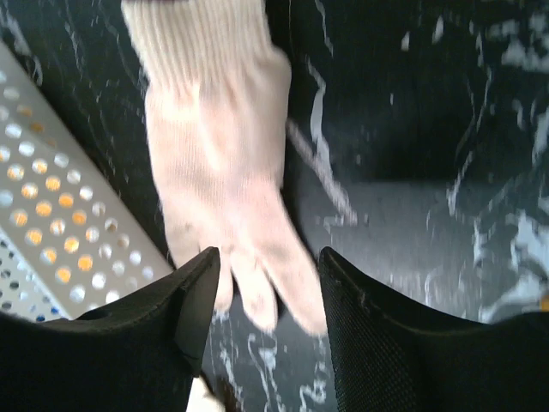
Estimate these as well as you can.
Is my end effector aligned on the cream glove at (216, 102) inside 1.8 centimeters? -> nope
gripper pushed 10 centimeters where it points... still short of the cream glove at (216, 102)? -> nope
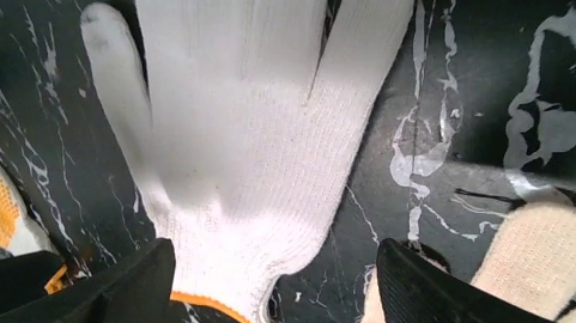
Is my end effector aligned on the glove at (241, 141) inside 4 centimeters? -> yep
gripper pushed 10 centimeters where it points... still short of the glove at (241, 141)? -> nope
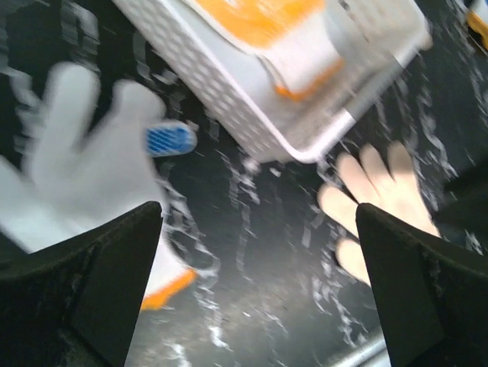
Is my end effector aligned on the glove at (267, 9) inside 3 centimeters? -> yep
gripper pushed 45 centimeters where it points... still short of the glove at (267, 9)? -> nope
